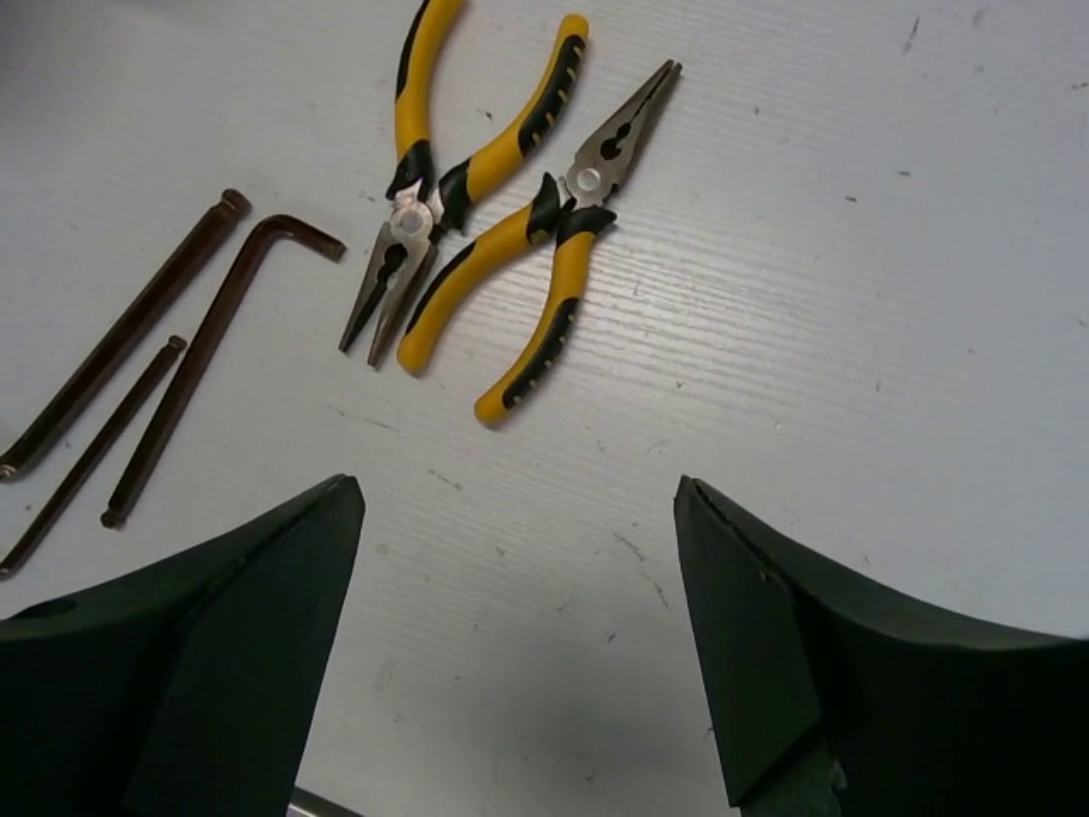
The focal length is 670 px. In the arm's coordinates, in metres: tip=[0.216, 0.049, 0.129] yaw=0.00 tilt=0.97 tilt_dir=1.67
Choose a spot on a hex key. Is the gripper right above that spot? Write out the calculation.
Hex key: at (278, 228)
Where the gripper would land: (571, 482)
Offset right in the image ≈ -0.127 m
Offset up in the image ≈ 0.108 m
Image right, in the arm's axes = (cos(yaw), sin(yaw)) = (cos(0.00), sin(0.00)) = (1.000, 0.000)
Image up, in the arm's axes = (-sin(yaw), cos(yaw)) = (0.000, 1.000)
Move = offset right × image right + offset up × image up = -0.127 × (1.000, 0.000) + 0.108 × (0.000, 1.000) = (-0.127, 0.108) m
New position = tip + move = (0.216, 0.049) + (-0.127, 0.108) = (0.089, 0.157) m
Length of the move = √((-0.127)² + 0.108²) = 0.167 m
Lined up (within 0.02 m)? 0.167 ≥ 0.02, so no
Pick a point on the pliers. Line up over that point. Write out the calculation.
Pliers: at (429, 208)
Where the gripper would land: (571, 482)
Offset right in the image ≈ -0.057 m
Offset up in the image ≈ 0.111 m
Image right, in the arm's axes = (cos(yaw), sin(yaw)) = (cos(0.00), sin(0.00)) = (1.000, 0.000)
Image up, in the arm's axes = (-sin(yaw), cos(yaw)) = (0.000, 1.000)
Move = offset right × image right + offset up × image up = -0.057 × (1.000, 0.000) + 0.111 × (0.000, 1.000) = (-0.057, 0.111) m
New position = tip + move = (0.216, 0.049) + (-0.057, 0.111) = (0.159, 0.160) m
Length of the move = √((-0.057)² + 0.111²) = 0.125 m
Lined up to begin with (within 0.02 m)? 0.125 ≥ 0.02, so no
